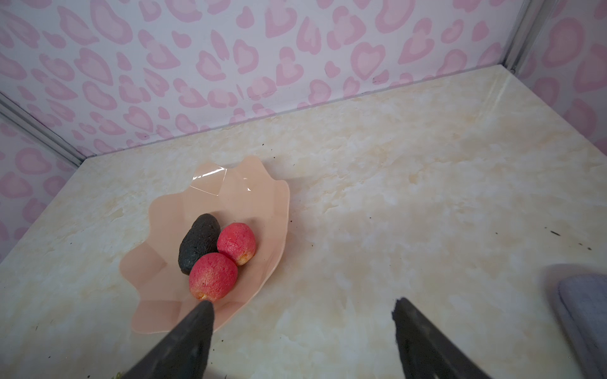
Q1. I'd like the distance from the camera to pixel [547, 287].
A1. It's 22.4 centimeters away.

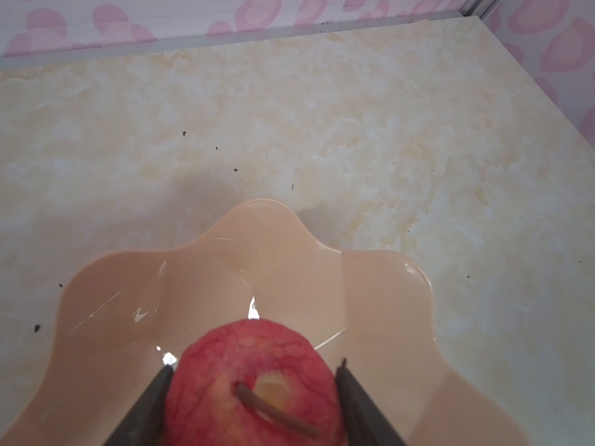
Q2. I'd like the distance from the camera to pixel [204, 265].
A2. It's 16.6 centimeters away.

